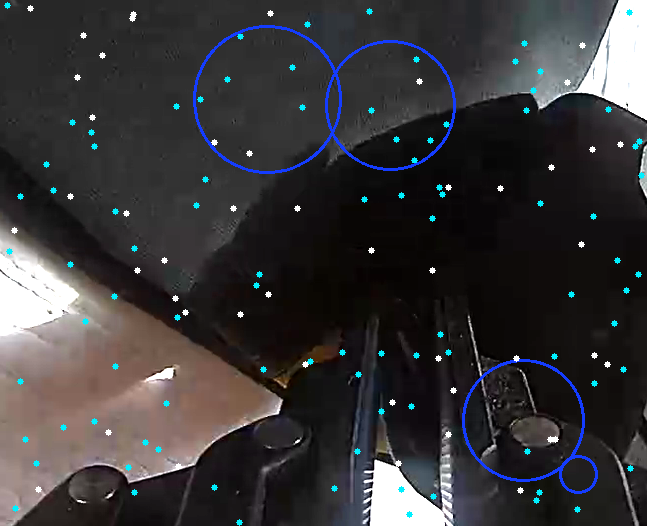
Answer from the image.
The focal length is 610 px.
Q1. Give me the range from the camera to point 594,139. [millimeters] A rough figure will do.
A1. 129 millimetres

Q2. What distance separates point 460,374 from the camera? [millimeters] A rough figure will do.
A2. 94 millimetres

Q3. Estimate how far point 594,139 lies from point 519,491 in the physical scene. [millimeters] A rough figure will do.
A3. 89 millimetres

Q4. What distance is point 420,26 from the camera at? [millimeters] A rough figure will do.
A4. 102 millimetres

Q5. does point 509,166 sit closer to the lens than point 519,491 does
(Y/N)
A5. N

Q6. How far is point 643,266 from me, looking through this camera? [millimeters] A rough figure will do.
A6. 123 millimetres

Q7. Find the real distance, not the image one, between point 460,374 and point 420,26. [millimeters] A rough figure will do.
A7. 61 millimetres

